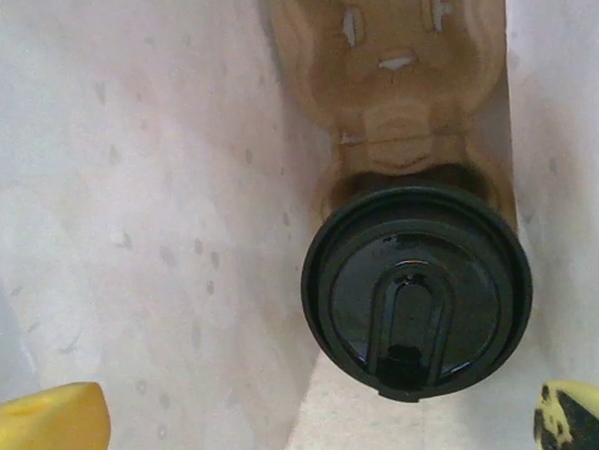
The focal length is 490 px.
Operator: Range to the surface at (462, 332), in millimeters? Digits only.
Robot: 178
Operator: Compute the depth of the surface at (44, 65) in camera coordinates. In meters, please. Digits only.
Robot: 0.105
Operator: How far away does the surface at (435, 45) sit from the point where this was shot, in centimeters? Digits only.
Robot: 25.2
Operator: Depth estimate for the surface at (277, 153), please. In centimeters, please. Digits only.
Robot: 24.6
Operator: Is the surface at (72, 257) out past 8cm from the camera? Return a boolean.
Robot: True
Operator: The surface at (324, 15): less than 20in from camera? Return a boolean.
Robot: True
